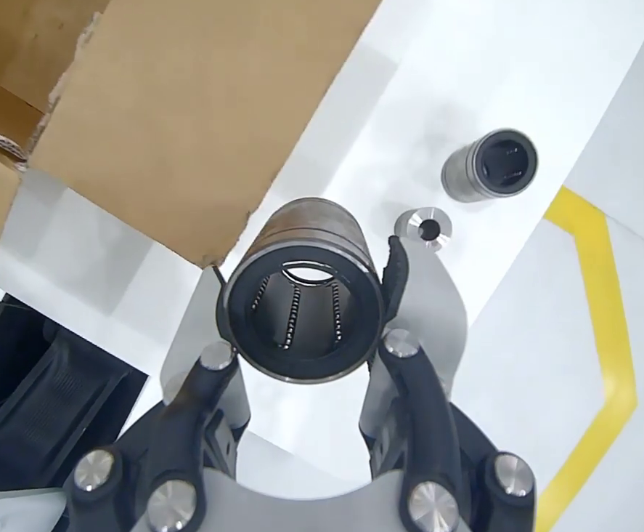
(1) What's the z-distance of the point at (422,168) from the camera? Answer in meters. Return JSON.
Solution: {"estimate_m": 0.332}
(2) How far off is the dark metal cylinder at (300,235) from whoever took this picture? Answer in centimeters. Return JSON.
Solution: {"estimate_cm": 9.9}
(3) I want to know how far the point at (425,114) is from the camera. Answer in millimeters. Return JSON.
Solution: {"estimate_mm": 326}
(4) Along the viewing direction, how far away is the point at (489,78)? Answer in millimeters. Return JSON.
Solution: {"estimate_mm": 321}
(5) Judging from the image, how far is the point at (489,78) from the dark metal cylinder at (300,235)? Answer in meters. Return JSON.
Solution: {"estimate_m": 0.323}
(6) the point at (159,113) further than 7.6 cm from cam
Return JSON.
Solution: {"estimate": true}
